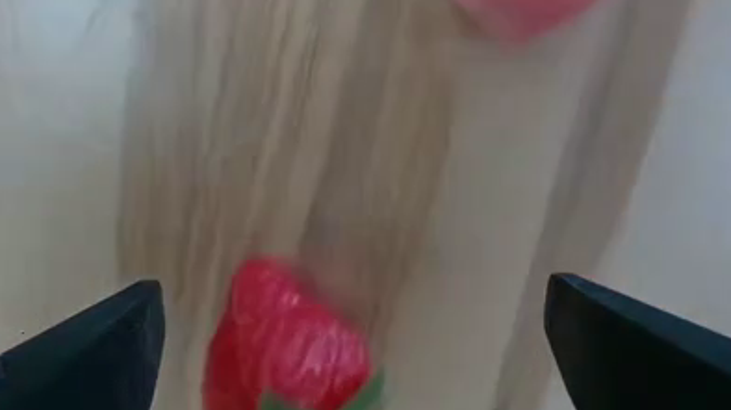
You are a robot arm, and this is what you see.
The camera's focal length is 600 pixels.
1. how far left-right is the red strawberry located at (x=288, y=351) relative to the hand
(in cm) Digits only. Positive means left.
1
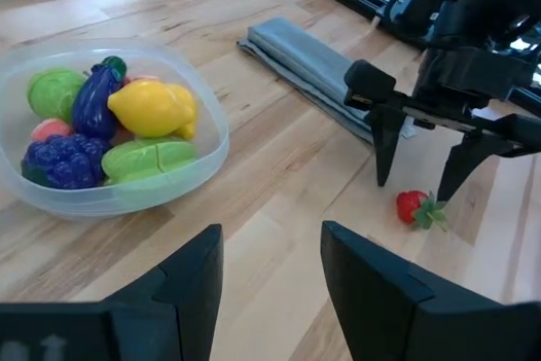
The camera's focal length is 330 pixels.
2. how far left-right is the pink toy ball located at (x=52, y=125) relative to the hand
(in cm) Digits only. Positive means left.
15
